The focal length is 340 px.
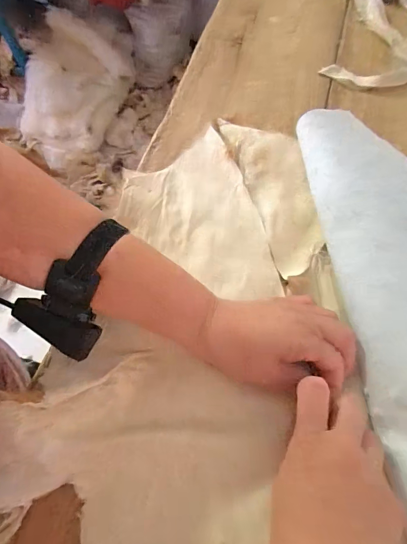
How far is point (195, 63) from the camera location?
0.488m

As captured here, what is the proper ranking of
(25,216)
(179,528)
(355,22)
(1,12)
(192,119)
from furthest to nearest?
(1,12), (355,22), (192,119), (179,528), (25,216)

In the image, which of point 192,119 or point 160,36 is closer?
point 192,119

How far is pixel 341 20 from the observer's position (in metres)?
0.523

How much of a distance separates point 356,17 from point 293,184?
1.156 ft

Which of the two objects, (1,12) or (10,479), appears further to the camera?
(1,12)

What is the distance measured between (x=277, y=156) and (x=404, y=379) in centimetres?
27.7

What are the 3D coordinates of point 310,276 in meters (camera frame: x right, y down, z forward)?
(0.111, 0.004, 0.351)

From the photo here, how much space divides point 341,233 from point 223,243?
0.401 feet

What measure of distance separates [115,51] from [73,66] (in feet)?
0.609

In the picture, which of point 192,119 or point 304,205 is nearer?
point 304,205

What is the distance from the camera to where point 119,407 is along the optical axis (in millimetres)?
299

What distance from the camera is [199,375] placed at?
318 millimetres

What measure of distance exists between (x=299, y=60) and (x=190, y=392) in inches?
19.05

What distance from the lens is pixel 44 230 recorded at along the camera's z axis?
0.818 feet

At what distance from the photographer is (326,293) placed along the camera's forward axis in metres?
0.361

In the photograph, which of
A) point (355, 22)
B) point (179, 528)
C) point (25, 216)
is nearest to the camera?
point (25, 216)

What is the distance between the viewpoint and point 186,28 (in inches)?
55.54

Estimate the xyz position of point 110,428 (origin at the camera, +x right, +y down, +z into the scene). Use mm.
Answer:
(-76, 128, 289)

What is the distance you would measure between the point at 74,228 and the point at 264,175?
0.790 ft

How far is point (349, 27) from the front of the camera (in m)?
0.520

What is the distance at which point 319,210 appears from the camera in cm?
36.4

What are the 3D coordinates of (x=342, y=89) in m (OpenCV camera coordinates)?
(0.198, -0.260, 0.472)
